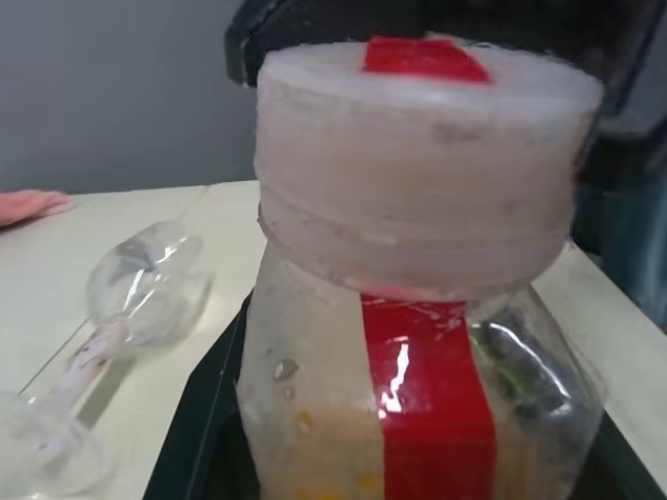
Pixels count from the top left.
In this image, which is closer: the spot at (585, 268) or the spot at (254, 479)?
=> the spot at (254, 479)
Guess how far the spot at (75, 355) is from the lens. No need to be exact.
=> around 25 cm
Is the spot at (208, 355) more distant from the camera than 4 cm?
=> yes
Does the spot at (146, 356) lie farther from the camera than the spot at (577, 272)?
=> no
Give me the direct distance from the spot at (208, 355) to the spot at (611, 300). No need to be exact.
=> around 32 cm
